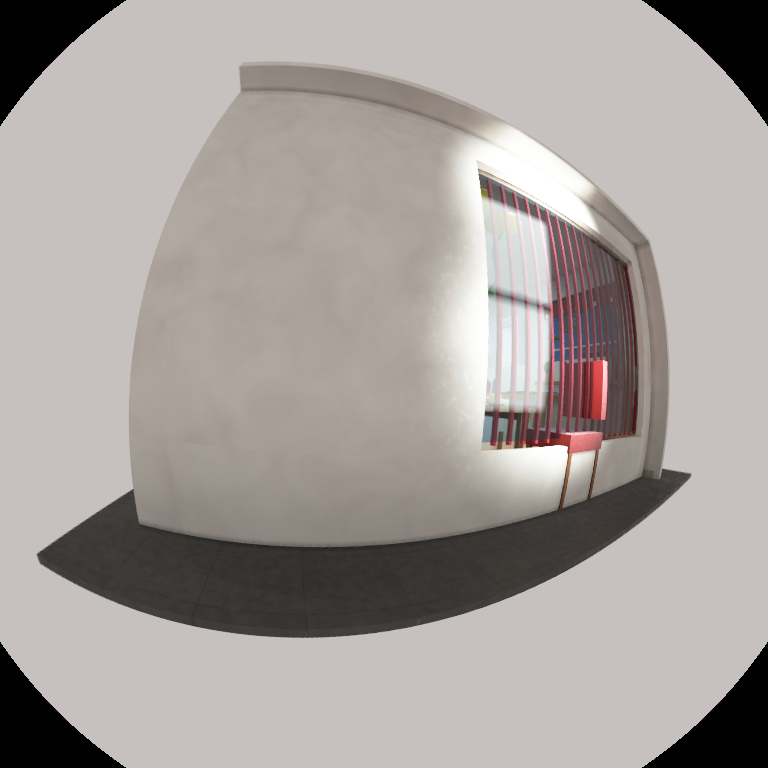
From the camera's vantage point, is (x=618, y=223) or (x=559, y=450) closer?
(x=559, y=450)

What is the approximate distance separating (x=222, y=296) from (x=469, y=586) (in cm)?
170.1

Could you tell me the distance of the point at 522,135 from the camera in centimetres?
142.2

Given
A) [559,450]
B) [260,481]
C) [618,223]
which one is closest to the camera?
[260,481]

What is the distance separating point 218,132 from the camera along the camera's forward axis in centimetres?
103.5

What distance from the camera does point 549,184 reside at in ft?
5.88

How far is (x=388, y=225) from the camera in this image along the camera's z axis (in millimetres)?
1339

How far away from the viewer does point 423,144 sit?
4.673ft

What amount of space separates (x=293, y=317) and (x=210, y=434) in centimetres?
66.4

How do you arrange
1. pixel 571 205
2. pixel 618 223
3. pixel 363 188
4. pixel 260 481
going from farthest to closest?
pixel 618 223
pixel 571 205
pixel 363 188
pixel 260 481

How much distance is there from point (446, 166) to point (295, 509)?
7.427ft

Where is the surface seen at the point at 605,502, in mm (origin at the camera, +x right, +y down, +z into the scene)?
(1870, 1000, 1679)

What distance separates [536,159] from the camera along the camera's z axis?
164.4cm

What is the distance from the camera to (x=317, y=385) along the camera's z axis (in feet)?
4.04

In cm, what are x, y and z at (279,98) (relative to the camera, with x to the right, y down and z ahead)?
(-74.8, -204.2, 113.3)

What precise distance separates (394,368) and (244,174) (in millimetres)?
1394

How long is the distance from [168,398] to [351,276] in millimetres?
1062

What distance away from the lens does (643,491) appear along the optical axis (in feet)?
5.70

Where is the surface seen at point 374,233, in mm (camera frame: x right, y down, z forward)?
(-50, -789, 1317)

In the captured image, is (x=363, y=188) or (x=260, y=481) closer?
(x=260, y=481)

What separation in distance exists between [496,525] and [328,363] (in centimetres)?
140.8

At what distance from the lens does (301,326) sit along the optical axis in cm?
121.4

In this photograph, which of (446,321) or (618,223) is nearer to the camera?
(446,321)
